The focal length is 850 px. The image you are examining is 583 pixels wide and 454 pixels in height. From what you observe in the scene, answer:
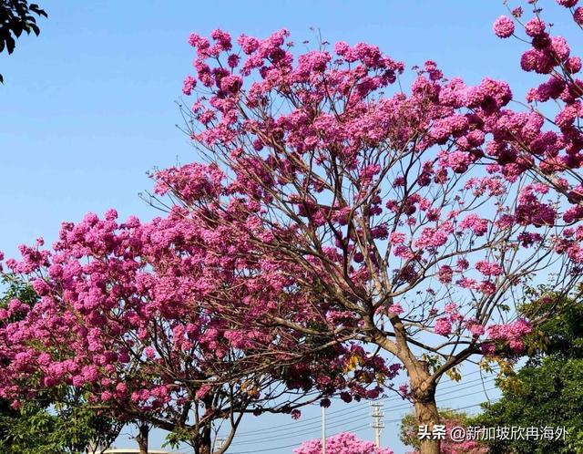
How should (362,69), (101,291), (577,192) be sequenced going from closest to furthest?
(577,192), (362,69), (101,291)

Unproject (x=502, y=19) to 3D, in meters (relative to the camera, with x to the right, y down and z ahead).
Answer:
(2.49, -2.45, 10.09)

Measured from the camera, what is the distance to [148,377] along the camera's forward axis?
58.9 feet

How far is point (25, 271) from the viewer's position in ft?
60.3

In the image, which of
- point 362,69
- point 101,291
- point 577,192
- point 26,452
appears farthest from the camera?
point 26,452

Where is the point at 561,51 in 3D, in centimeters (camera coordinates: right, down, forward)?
(311, -202, 984)

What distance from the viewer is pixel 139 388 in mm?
18359

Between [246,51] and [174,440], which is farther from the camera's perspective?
[174,440]

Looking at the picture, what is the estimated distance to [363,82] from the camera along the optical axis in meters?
14.3

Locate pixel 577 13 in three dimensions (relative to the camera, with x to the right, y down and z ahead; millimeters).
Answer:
(3250, -2424, 9680)

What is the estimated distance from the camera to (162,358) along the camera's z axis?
1755cm

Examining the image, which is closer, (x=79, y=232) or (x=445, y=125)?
(x=445, y=125)

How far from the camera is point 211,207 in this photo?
1444 centimetres

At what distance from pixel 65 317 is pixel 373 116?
8.81 meters

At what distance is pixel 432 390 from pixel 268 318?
128 inches

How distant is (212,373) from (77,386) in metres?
3.45

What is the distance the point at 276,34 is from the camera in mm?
13922

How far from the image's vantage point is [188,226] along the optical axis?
14.8 meters

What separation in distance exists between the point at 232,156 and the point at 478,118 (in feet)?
14.5

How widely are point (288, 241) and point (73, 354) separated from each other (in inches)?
295

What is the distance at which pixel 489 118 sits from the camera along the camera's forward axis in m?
10.7

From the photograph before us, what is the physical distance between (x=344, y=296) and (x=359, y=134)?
9.00 ft

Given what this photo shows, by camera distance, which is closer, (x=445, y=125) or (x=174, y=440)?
(x=445, y=125)
